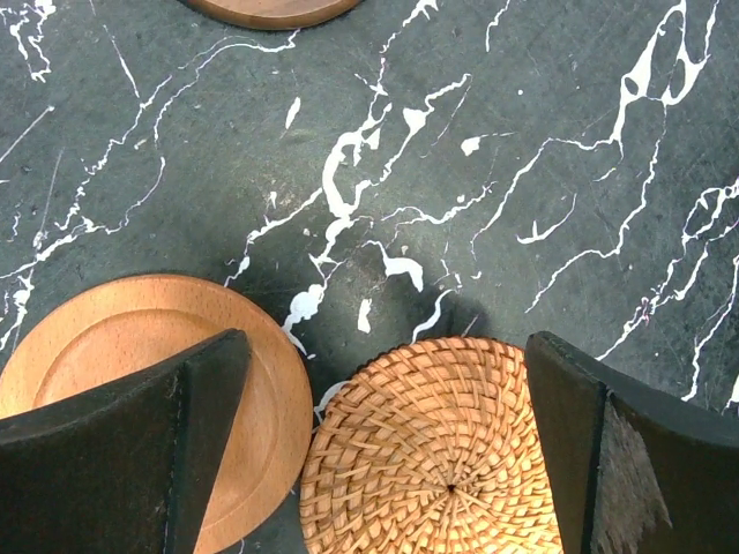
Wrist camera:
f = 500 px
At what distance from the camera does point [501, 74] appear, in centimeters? 16.9 cm.
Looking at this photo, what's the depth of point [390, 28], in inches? 6.4 in.
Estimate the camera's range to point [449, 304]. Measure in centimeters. 17.1 cm.
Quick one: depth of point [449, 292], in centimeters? 17.1 cm.
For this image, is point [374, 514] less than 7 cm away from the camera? No.
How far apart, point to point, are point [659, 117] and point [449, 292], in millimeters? 103 mm.
